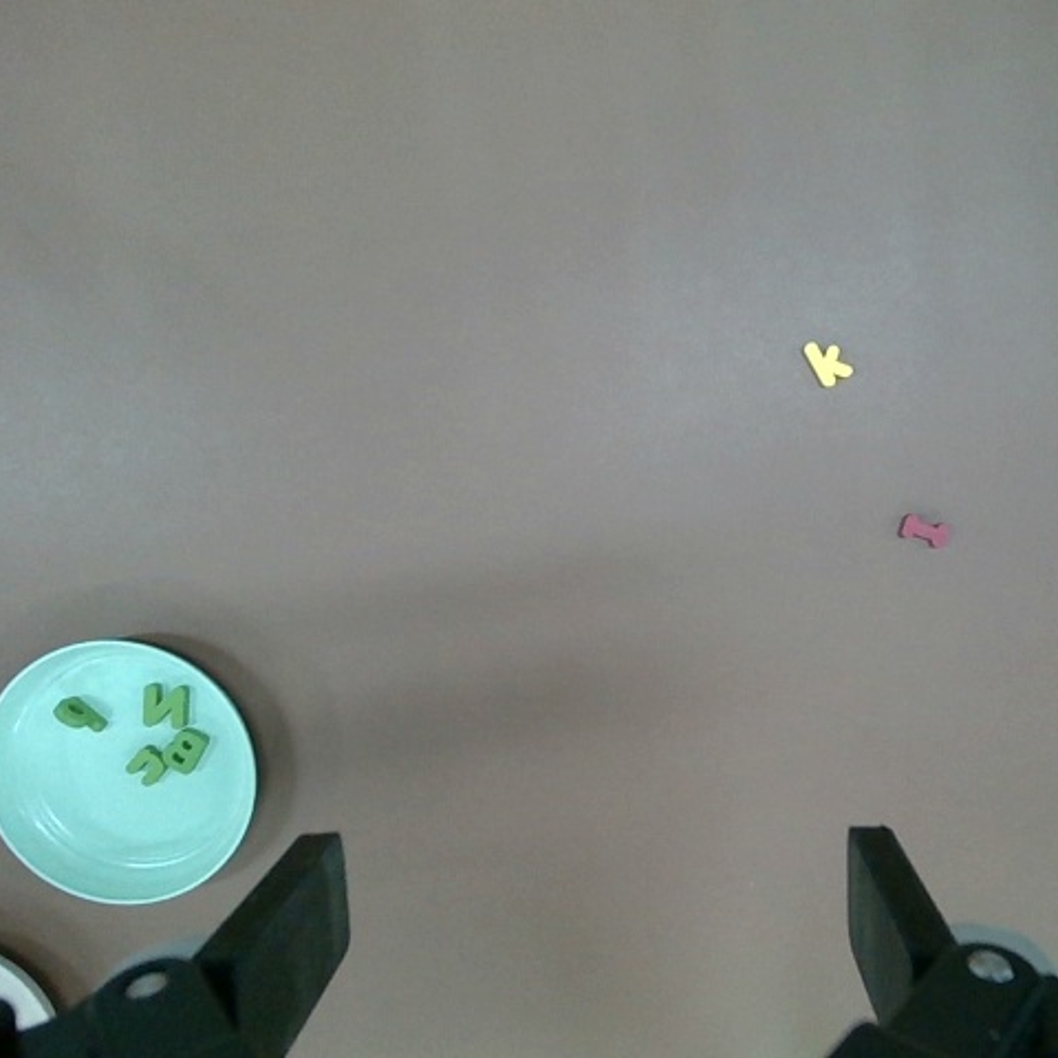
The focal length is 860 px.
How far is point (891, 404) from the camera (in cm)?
60.1
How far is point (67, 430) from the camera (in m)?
0.608
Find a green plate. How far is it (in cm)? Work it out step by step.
Location: (113, 838)
Endpoints: (119, 642), (119, 902)
Size in pixels = 902 - 642 = 260 px
Actual size ≈ 19.7 cm
Distance from the camera = focal length * actual size / size in pixels = 860 * 19.7 / 260 = 65.2 cm
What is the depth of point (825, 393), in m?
0.601
